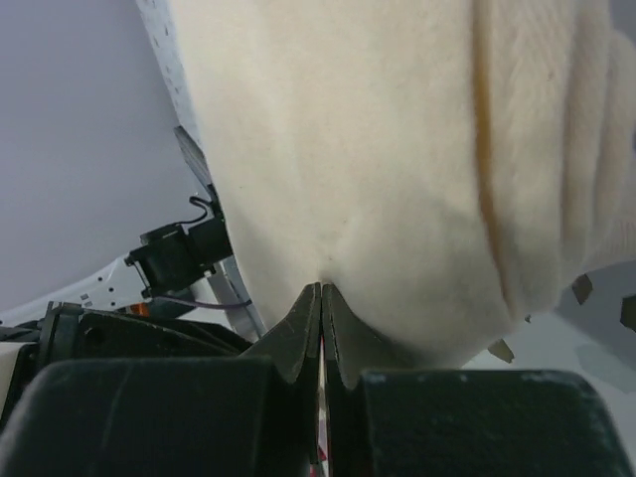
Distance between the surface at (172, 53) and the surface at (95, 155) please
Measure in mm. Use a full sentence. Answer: A straight line from the surface at (172, 53) to the surface at (95, 155) would be 308 mm long.
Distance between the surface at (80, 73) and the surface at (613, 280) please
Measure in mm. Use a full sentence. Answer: A straight line from the surface at (80, 73) to the surface at (613, 280) would be 740 mm long.
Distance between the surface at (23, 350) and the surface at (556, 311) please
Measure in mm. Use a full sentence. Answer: A straight line from the surface at (23, 350) to the surface at (556, 311) would be 196 mm long.
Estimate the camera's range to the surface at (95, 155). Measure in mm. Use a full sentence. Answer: The estimated depth of the surface at (95, 155) from the camera is 691 mm.
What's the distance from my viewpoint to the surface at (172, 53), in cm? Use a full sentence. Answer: The surface at (172, 53) sits 48.9 cm from the camera.
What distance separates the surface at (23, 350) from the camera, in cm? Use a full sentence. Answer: The surface at (23, 350) sits 15.0 cm from the camera.
